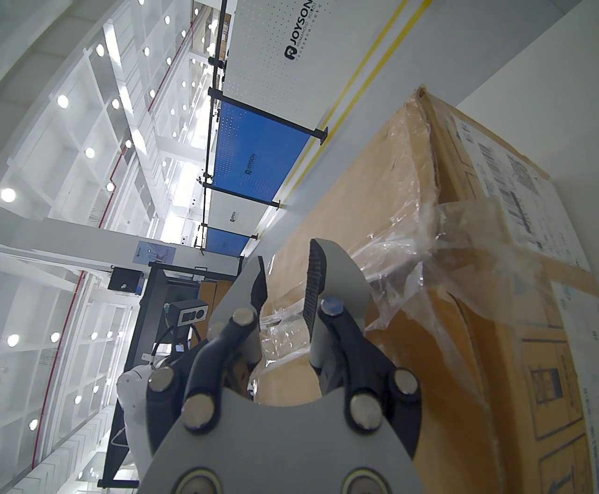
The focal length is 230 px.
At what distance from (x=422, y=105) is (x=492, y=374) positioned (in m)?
0.12

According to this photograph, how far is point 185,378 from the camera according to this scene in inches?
2.82

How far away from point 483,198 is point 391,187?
40 millimetres

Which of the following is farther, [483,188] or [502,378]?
[483,188]

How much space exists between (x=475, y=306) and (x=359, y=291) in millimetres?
39

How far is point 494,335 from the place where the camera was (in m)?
0.07

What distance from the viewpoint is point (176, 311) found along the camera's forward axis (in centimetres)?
37.0

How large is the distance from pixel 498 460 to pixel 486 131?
0.512 ft

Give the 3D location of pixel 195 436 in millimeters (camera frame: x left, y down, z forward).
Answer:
(21, 45, 52)

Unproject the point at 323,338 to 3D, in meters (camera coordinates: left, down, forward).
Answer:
(-0.013, 0.032, 0.080)

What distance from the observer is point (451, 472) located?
0.07 metres

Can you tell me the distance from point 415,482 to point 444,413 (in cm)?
4.2

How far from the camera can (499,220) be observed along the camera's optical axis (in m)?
0.08

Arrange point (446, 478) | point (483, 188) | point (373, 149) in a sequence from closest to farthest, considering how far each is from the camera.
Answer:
1. point (446, 478)
2. point (483, 188)
3. point (373, 149)

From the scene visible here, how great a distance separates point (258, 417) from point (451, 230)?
8.5cm

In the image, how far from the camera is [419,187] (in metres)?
0.10

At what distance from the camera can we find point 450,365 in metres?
0.07

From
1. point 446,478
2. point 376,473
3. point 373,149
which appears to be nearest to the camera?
point 376,473

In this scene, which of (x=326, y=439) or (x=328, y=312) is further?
(x=328, y=312)

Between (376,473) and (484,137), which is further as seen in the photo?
(484,137)

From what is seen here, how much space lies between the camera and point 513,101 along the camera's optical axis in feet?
0.67

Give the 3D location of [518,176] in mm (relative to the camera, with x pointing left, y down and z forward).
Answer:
(-133, -41, 116)

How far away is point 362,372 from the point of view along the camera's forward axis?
0.211 feet
